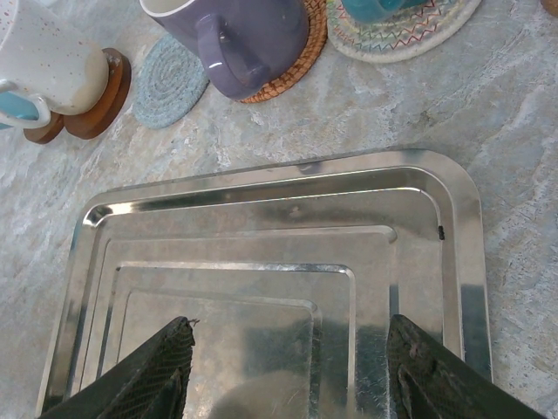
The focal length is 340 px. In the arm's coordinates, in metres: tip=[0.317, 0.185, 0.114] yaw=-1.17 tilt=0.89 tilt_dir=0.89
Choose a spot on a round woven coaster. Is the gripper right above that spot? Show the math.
Round woven coaster: at (295, 73)
Where the gripper would land: (386, 325)
Error right in the picture ~ -0.047 m
Error up in the picture ~ 0.173 m
Picture right, in the arm's axes = (cos(yaw), sin(yaw)) = (cos(-1.17), sin(-1.17)) = (0.390, -0.921)
Picture up, in the arm's axes = (-sin(yaw), cos(yaw)) = (0.921, 0.390)
Move = error right * picture right + error up * picture up = -0.047 * (0.390, -0.921) + 0.173 * (0.921, 0.390) = (0.141, 0.111) m
New position = tip + move = (0.317, 0.185) + (0.141, 0.111) = (0.458, 0.296) m
Distance to move = sqrt(0.141**2 + 0.111**2) = 0.179 m
Lined up (within 0.02 m)? 0.179 >= 0.02, so no
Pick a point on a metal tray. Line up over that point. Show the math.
Metal tray: at (293, 261)
Where the gripper would land: (386, 325)
Error right in the picture ~ -0.054 m
Error up in the picture ~ 0.038 m
Picture right, in the arm's axes = (cos(yaw), sin(yaw)) = (cos(-1.17), sin(-1.17)) = (0.390, -0.921)
Picture up, in the arm's axes = (-sin(yaw), cos(yaw)) = (0.921, 0.390)
Move = error right * picture right + error up * picture up = -0.054 * (0.390, -0.921) + 0.038 * (0.921, 0.390) = (0.014, 0.065) m
New position = tip + move = (0.317, 0.185) + (0.014, 0.065) = (0.331, 0.250) m
Distance to move = sqrt(0.014**2 + 0.065**2) = 0.066 m
Lined up before moving (within 0.02 m)? 0.066 >= 0.02, so no
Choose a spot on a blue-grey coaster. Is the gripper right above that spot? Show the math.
Blue-grey coaster: at (173, 80)
Where the gripper would land: (386, 325)
Error right in the picture ~ -0.175 m
Error up in the picture ~ 0.217 m
Picture right, in the arm's axes = (cos(yaw), sin(yaw)) = (cos(-1.17), sin(-1.17)) = (0.390, -0.921)
Picture up, in the arm's axes = (-sin(yaw), cos(yaw)) = (0.921, 0.390)
Move = error right * picture right + error up * picture up = -0.175 * (0.390, -0.921) + 0.217 * (0.921, 0.390) = (0.132, 0.246) m
New position = tip + move = (0.317, 0.185) + (0.132, 0.246) = (0.449, 0.431) m
Distance to move = sqrt(0.132**2 + 0.246**2) = 0.279 m
Lined up (within 0.02 m)? 0.279 >= 0.02, so no
